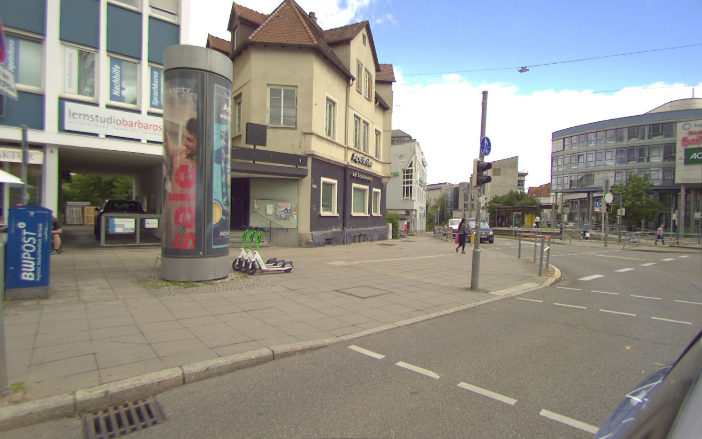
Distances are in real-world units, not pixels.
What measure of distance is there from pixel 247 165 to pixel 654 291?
1265cm

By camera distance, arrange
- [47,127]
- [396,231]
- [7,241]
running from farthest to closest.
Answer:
[396,231] > [47,127] > [7,241]

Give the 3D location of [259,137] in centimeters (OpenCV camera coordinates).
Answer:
(-345, -297, 1432)

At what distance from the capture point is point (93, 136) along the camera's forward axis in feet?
36.8

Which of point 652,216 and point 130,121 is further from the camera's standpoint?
point 652,216

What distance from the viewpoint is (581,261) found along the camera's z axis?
1374cm

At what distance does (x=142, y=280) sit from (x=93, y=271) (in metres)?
1.75

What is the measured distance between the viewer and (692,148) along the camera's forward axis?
1814 inches

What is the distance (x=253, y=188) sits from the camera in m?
16.0

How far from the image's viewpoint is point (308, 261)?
11.8 meters

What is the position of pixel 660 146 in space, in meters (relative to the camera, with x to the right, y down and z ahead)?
(48.03, -10.05, 55.46)

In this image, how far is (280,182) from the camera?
16116mm

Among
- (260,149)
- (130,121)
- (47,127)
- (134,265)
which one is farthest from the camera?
(260,149)

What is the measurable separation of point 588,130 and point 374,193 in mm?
56174

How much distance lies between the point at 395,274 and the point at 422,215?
142 ft

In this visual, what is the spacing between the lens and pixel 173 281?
292 inches

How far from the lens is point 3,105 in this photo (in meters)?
9.93

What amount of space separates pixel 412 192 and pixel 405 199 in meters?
1.20

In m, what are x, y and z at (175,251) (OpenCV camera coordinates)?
(-3.56, 0.72, 7.56)

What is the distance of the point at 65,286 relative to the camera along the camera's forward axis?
6.70 metres

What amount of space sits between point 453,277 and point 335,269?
10.5 feet

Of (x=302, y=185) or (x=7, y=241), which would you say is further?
(x=302, y=185)

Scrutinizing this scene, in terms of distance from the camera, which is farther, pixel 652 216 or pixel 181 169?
pixel 652 216
